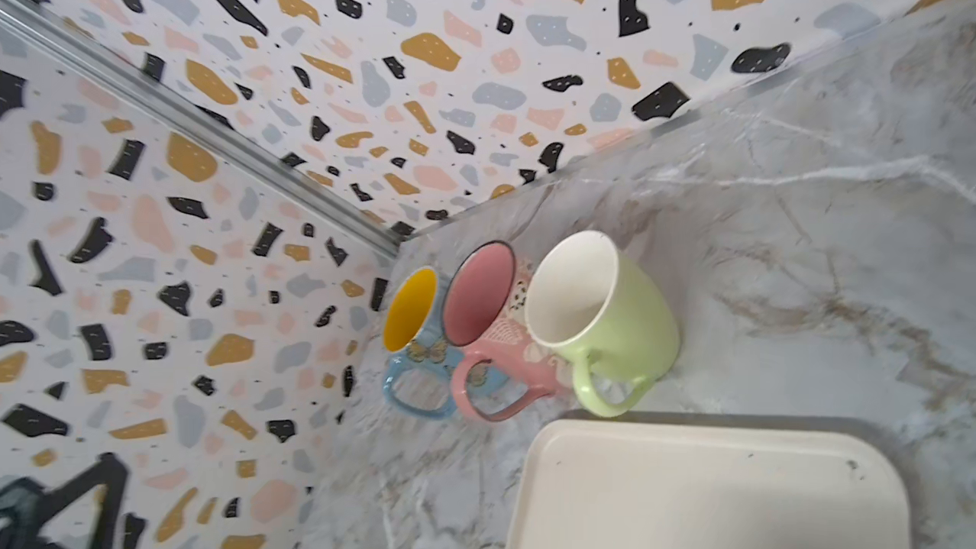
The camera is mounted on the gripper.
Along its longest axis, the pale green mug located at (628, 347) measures 119 mm.
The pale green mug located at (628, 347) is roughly 82 mm across.
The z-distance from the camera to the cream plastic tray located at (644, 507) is 360 mm.
